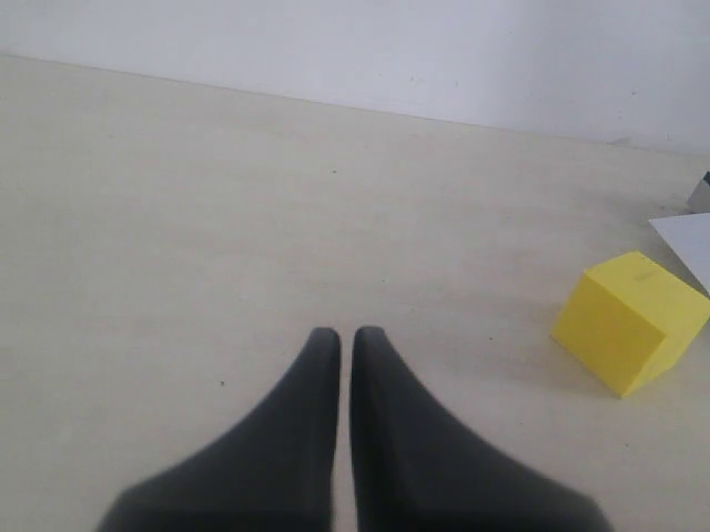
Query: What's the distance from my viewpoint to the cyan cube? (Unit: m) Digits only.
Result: Not in view.
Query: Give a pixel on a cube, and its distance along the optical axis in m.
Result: (630, 321), 0.331 meters
